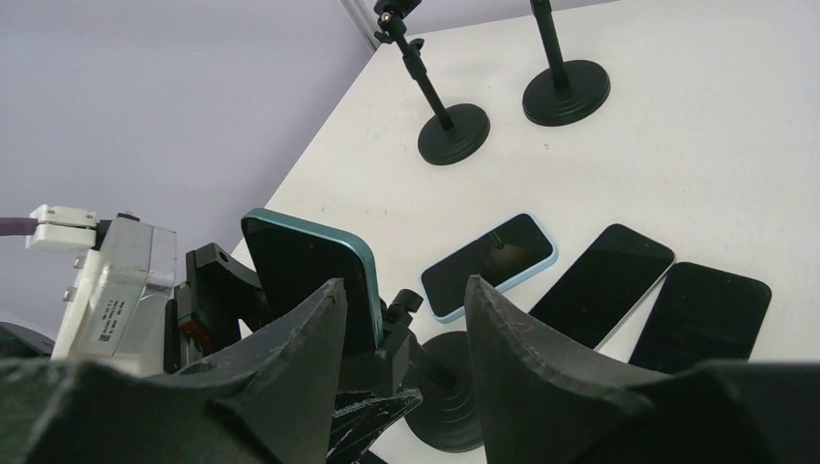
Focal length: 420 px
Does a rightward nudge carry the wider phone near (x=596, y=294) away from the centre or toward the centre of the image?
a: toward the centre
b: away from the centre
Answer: b: away from the centre
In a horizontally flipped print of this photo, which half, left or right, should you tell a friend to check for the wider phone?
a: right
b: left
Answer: b: left
